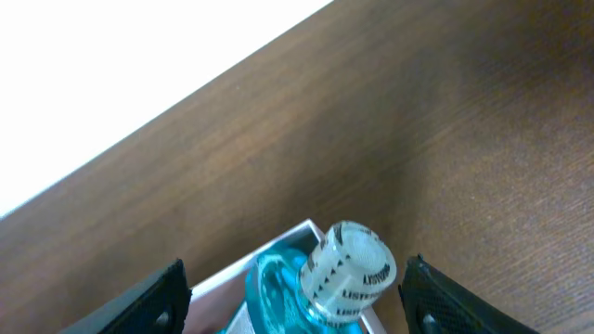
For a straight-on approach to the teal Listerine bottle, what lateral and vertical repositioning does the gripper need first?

Right 0.6 cm, down 2.9 cm

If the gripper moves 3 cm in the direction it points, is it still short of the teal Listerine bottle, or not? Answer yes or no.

No

